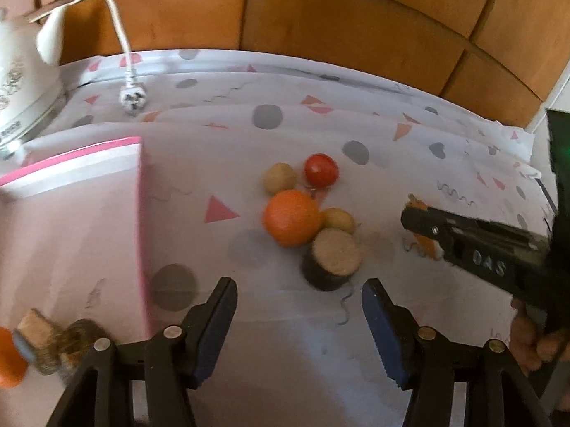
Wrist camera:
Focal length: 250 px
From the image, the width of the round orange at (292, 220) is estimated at 3 cm.
